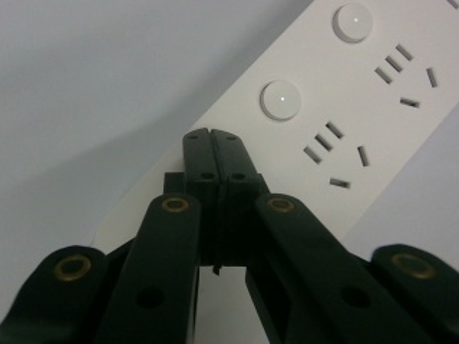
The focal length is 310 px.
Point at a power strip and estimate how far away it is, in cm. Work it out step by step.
Position in the image: (342, 99)
Opposite edges: (293, 22), (426, 136)
Size in pixels = sqrt((426 - 293)**2 + (136 - 22)**2) = 175 px
Physical size ~ 6.7 cm
Distance from the camera = focal length * physical size / size in pixels = 310 * 6.7 / 175 = 11.9 cm
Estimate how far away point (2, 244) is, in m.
0.132
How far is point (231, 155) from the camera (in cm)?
9.0
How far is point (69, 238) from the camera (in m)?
0.134
